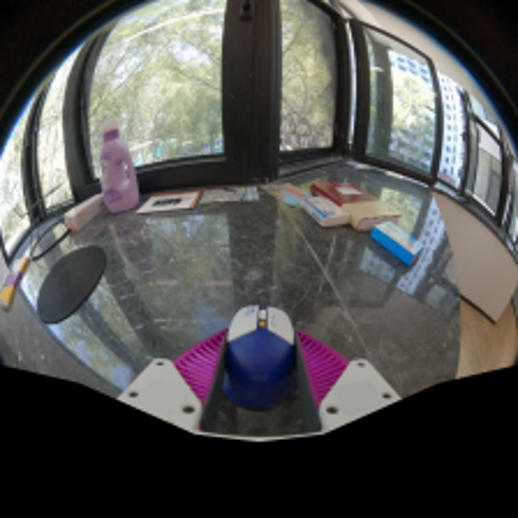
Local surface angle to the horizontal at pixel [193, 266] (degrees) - 0°
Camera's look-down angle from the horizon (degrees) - 39°
